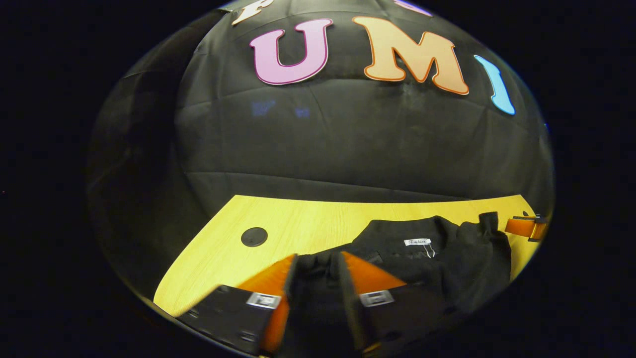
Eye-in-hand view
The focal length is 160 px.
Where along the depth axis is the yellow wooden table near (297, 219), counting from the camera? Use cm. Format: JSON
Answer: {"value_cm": 30.1}
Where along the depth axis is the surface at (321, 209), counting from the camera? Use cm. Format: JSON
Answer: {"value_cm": 33.0}
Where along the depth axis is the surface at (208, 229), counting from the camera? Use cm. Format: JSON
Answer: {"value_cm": 25.5}
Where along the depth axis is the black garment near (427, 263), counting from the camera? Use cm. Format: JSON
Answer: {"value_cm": 15.1}
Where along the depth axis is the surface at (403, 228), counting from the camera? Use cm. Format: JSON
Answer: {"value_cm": 23.7}
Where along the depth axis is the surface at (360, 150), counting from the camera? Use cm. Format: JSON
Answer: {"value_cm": 42.2}
